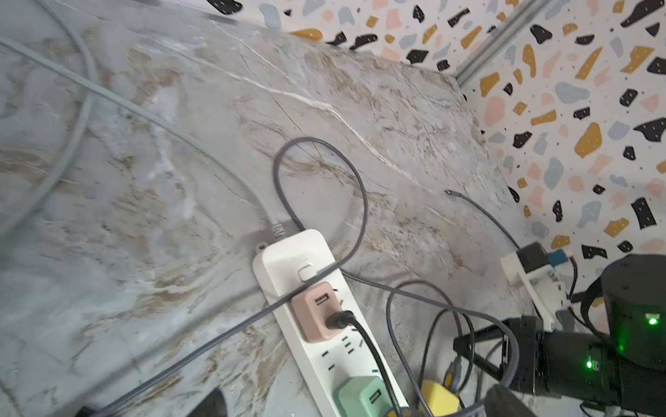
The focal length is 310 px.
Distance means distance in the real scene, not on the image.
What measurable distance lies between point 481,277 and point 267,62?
0.441 metres

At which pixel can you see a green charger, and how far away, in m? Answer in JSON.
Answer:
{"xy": [356, 407], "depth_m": 0.243}

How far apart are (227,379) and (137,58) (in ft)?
1.038

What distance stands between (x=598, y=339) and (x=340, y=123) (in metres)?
0.384

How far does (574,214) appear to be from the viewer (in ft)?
2.050

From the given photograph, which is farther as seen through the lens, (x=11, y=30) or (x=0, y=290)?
(x=11, y=30)

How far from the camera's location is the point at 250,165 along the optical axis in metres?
0.365

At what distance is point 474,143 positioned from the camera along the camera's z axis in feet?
2.170

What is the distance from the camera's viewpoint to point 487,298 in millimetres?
473

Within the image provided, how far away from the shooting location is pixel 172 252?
287 millimetres

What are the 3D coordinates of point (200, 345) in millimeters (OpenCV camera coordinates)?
(-110, 108, 267)

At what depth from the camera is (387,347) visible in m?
0.350

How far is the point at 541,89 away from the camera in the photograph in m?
0.649

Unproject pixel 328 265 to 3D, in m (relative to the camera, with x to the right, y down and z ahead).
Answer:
(-0.004, 0.056, 0.324)

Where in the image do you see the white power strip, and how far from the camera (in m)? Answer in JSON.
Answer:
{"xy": [286, 254], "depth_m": 0.306}

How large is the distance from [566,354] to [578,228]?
48.2 cm

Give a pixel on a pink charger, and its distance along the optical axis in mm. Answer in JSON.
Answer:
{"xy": [316, 313], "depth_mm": 245}

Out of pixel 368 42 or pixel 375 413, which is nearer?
pixel 375 413

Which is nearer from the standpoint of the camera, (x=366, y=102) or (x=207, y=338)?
(x=207, y=338)

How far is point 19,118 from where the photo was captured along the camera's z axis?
27.7cm
